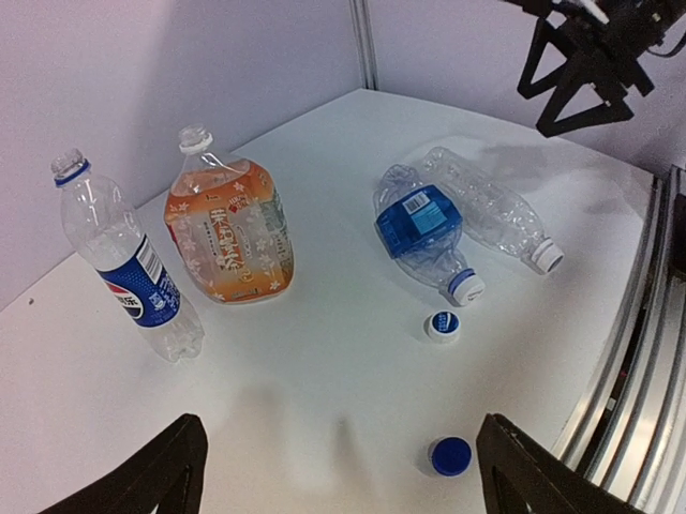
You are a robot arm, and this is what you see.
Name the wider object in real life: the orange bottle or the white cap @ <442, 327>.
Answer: the orange bottle
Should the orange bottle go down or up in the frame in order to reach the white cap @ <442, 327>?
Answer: down
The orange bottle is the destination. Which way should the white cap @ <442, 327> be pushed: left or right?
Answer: left
